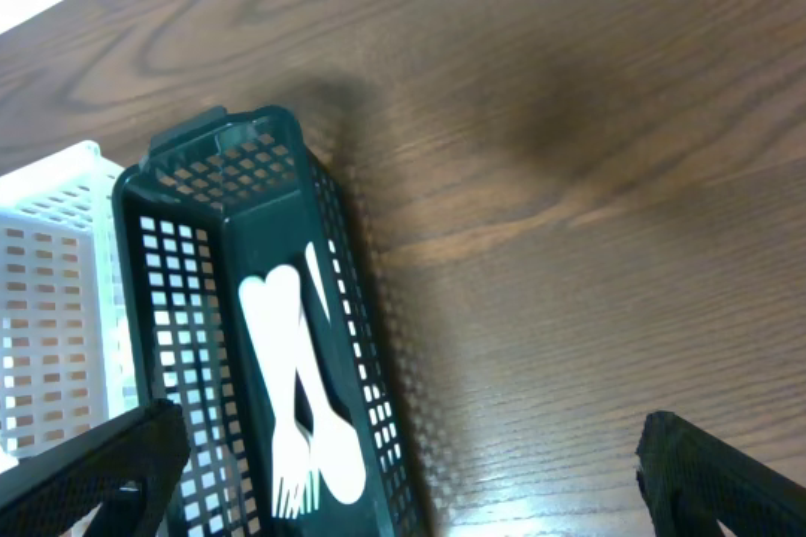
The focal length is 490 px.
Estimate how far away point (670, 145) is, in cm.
28.1
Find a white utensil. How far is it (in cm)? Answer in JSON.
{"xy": [269, 297], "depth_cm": 32.7}
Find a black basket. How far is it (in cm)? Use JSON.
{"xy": [229, 194], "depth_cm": 32.8}
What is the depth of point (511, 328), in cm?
29.4
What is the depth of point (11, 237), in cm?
33.7
